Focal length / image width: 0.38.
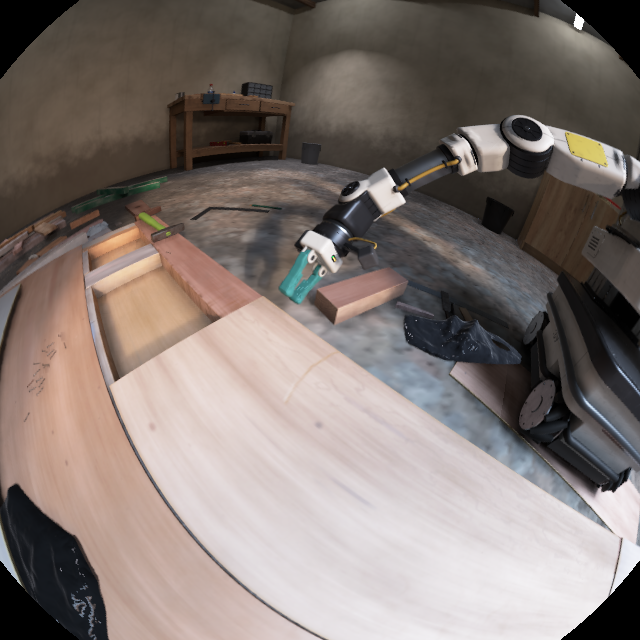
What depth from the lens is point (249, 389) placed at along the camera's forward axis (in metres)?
0.261

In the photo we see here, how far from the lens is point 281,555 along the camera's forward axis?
5.33 inches

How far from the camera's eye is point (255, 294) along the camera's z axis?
15.63 inches

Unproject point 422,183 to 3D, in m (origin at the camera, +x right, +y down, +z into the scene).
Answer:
(0.164, -0.219, 0.319)

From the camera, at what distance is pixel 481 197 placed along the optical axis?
1762 millimetres

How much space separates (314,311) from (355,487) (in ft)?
1.210

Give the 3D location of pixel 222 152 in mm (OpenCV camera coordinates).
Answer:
(-1055, -1813, 2023)

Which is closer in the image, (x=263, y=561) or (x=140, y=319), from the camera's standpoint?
(x=263, y=561)

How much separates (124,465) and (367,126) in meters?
3.127

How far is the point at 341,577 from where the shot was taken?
123 millimetres

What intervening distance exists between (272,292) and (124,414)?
1.318 feet

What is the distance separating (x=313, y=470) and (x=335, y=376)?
0.121 meters

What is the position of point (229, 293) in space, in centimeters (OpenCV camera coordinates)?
(-15.4, -4.5, 39.0)

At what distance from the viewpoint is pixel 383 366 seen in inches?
16.81

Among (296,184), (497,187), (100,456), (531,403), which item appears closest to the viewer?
(100,456)

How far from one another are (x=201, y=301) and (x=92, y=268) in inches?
18.33

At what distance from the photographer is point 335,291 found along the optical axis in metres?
0.497

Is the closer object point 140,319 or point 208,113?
point 140,319

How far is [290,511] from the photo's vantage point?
0.556 ft

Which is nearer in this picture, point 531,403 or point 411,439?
point 411,439

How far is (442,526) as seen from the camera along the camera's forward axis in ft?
0.525

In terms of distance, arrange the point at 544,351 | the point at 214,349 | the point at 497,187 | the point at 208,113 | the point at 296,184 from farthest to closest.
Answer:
1. the point at 208,113
2. the point at 497,187
3. the point at 296,184
4. the point at 544,351
5. the point at 214,349

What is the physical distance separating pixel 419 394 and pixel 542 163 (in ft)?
1.457
